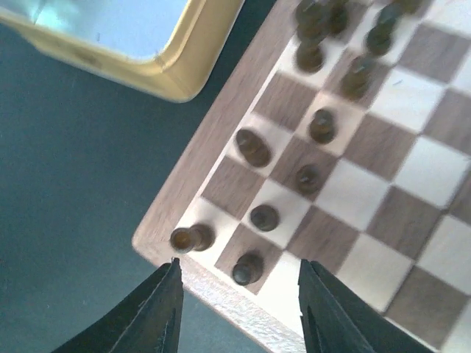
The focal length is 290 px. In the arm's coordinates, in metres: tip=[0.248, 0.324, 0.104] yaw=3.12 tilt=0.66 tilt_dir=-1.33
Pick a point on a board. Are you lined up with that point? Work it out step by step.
Board: pixel (385, 223)
Going straight down, the gripper lands at: (264, 257)
Gap right in the image: about 0.065 m
Gap up in the image: about 0.018 m
Image right, in the arm's axes = (cos(yaw), sin(yaw)) = (cos(3.12), sin(3.12)) = (-1.000, 0.022)
Image up, in the arm's axes = (-sin(yaw), cos(yaw)) = (-0.022, -1.000)
Move = gap right * image right + gap up * image up = 0.065 * (-1.000, 0.022) + 0.018 * (-0.022, -1.000) = (-0.065, -0.017) m
Goal = tip + move = (0.248, 0.324) + (-0.065, -0.017) = (0.183, 0.307) m
Length of the move = sqrt((-0.065)^2 + (-0.017)^2) = 0.067 m
Lined up (within 0.02 m)? 0.067 >= 0.02, so no
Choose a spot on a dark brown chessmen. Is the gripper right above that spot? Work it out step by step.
Dark brown chessmen: pixel (252, 147)
Going straight down, the gripper lands at: (264, 257)
Gap right in the image: about 0.000 m
Gap up in the image: about 0.054 m
Image right, in the arm's axes = (cos(yaw), sin(yaw)) = (cos(3.12), sin(3.12)) = (-1.000, 0.022)
Image up, in the arm's axes = (-sin(yaw), cos(yaw)) = (-0.022, -1.000)
Move = gap right * image right + gap up * image up = 0.000 * (-1.000, 0.022) + 0.054 * (-0.022, -1.000) = (-0.001, -0.054) m
Goal = tip + move = (0.248, 0.324) + (-0.001, -0.054) = (0.247, 0.270) m
Length of the move = sqrt((-0.001)^2 + (-0.054)^2) = 0.054 m
Lined up (within 0.02 m)? 0.054 >= 0.02, so no
